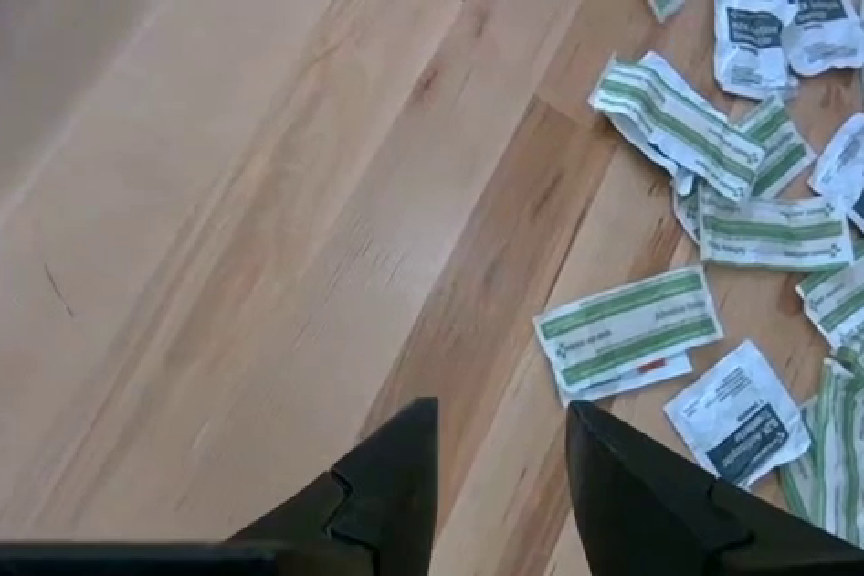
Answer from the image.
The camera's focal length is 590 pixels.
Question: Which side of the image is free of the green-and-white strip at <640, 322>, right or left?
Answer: left

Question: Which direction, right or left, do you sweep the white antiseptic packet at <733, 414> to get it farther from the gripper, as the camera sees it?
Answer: right

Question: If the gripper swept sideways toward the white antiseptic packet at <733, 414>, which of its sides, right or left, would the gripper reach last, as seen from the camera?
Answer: right

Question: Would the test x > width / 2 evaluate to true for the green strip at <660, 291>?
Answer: yes

